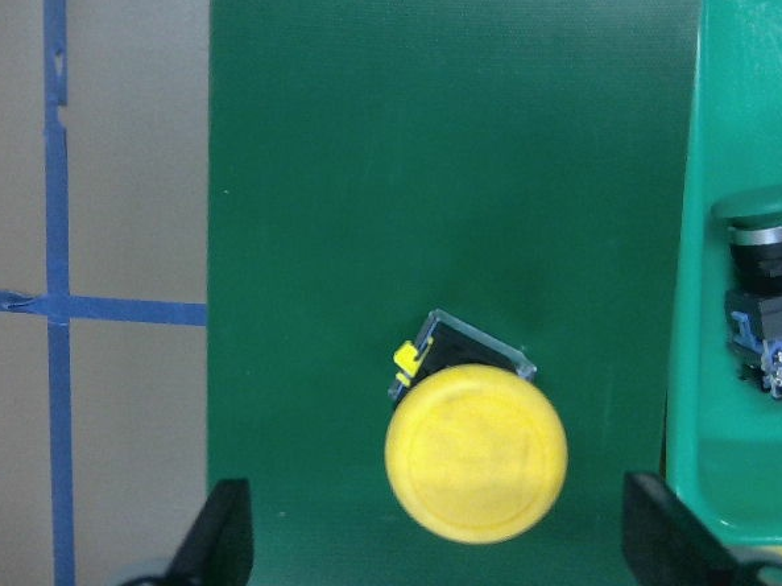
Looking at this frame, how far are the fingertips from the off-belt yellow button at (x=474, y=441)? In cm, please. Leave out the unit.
2.3
